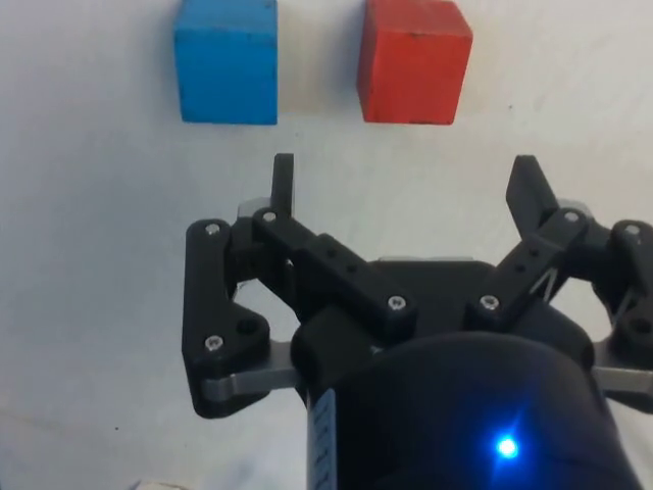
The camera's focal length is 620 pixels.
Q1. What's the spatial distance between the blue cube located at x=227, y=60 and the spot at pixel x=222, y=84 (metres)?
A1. Estimated: 0.012 m.

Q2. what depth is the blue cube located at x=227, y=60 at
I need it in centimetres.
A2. 30.4 cm, roughly.

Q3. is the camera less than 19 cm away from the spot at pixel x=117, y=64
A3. no

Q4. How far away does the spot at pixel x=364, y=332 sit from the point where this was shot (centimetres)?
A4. Looks like 14.0 cm.

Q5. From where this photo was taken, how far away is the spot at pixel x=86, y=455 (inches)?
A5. 23.2 in.

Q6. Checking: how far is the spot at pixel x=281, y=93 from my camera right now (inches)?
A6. It's roughly 14.6 in from the lens.

